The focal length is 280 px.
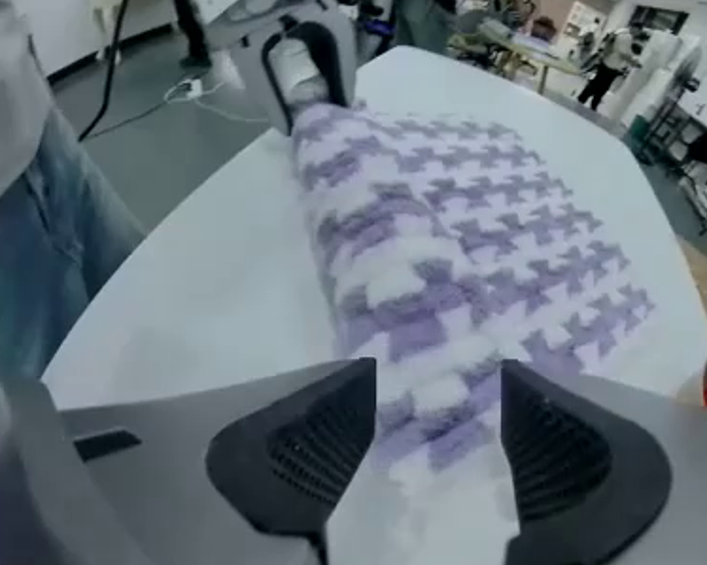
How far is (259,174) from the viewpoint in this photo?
263 mm

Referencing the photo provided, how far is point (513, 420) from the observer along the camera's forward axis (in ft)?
0.30

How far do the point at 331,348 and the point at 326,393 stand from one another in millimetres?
104

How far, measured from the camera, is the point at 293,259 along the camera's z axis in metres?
0.22

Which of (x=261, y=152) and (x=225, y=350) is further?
(x=261, y=152)

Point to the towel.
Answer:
[428, 307]

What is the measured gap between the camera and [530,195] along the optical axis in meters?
0.29

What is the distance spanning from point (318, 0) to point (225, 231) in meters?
0.20

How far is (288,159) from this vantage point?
10.80 inches

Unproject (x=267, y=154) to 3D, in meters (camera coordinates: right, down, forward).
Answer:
(-0.093, -0.127, 0.278)

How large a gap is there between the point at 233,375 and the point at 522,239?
0.902ft

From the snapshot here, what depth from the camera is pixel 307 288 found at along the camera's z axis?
21.2 centimetres

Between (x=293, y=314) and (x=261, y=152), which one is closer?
(x=293, y=314)

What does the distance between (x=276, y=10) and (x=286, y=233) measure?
0.17 meters

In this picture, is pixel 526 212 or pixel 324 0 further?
pixel 526 212

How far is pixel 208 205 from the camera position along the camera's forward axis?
0.24 metres

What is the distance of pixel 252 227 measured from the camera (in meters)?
0.23

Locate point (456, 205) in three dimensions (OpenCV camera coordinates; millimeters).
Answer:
(102, -77, 265)
